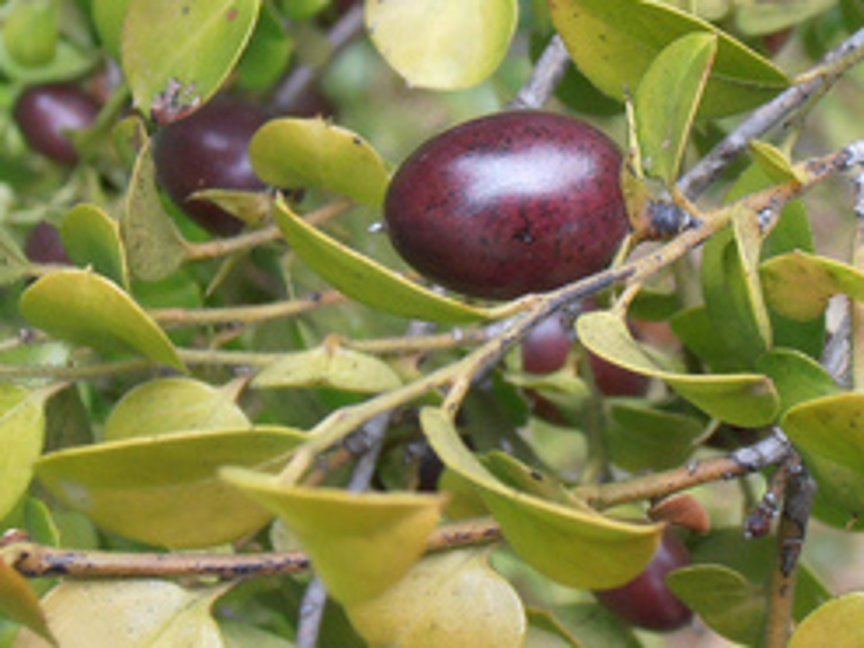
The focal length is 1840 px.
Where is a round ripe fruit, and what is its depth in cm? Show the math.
Pixel: (508, 204)
Opposite edges: (386, 222), (620, 190)
Size in the image = √((620 − 386)² + (222 − 190)²) = 236 px
Real size ≈ 1.8 cm
Depth = focal length × real size ÷ size in the image = 1840 × 1.8 ÷ 236 = 14.0 cm
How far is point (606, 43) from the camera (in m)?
0.143
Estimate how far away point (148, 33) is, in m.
0.152
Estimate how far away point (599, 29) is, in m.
0.142
